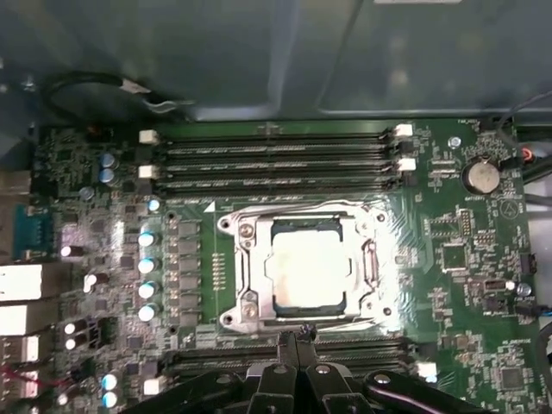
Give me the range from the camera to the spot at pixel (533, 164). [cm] Maybe 23.1 cm.
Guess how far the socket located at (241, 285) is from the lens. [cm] 20.2 cm or so.
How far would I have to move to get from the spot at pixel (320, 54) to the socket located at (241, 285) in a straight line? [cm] About 13.0 cm apart.
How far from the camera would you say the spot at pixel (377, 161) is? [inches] Roughly 8.4 in from the viewpoint.
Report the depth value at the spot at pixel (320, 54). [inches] About 5.8 in.
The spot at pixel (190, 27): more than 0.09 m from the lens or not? Yes
